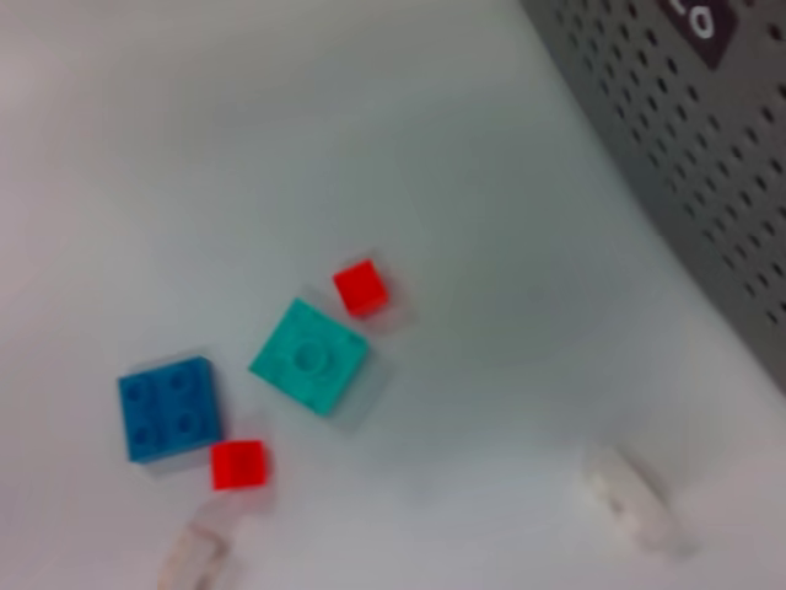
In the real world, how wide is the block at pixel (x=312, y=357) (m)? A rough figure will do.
0.03 metres

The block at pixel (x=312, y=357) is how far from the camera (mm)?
270 millimetres

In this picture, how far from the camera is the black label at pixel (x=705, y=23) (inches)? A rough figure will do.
7 inches

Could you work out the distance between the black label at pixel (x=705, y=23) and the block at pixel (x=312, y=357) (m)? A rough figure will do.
0.16 metres

